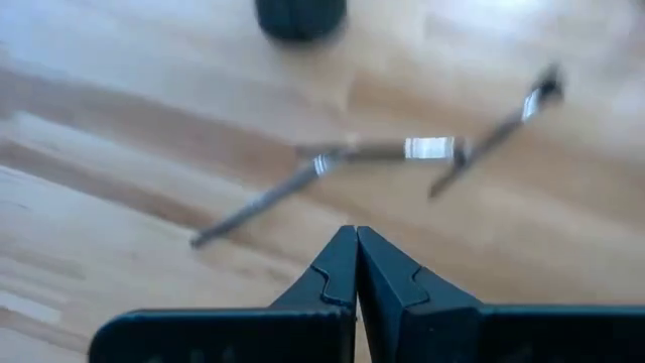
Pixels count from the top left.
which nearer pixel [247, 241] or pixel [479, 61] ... pixel [247, 241]
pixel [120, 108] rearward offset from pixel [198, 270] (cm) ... 3.5
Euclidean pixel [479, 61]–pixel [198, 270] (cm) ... 28.0
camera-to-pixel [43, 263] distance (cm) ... 22.8
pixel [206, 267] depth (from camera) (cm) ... 22.8
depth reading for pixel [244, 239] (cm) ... 23.4
